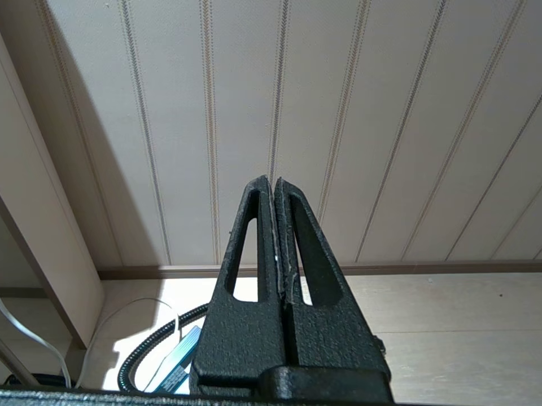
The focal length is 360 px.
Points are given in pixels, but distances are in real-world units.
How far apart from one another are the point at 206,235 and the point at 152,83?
0.386 meters

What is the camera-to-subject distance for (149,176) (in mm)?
739

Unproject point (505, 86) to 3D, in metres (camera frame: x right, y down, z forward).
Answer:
(0.391, -0.195, 0.639)

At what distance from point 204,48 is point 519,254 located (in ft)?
2.888

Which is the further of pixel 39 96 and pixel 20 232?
pixel 39 96

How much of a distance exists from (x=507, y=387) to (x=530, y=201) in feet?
1.267

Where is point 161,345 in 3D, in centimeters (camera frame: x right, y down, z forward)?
(-24.9, 32.4, 80.3)

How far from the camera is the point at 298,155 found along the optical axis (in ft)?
2.367

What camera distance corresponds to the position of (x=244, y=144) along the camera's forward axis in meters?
0.700

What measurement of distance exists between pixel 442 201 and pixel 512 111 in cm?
21.4

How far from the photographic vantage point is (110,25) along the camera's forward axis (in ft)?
1.787

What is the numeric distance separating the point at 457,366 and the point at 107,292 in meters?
0.824

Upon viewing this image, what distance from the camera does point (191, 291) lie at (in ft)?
2.984

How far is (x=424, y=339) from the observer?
0.822 metres

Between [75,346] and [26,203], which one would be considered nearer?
[26,203]

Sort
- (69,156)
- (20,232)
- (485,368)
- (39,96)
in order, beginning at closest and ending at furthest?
(20,232) < (39,96) < (69,156) < (485,368)

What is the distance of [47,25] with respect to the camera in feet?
1.763

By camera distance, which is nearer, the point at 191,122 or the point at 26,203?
the point at 26,203

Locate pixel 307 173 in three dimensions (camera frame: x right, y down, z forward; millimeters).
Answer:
(72, -59, 750)

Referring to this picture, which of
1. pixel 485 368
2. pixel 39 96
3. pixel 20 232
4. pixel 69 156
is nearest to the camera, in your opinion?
pixel 20 232

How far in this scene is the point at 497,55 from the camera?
60.4 cm

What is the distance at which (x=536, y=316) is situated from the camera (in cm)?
87.2

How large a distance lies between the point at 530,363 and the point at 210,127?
0.819 meters
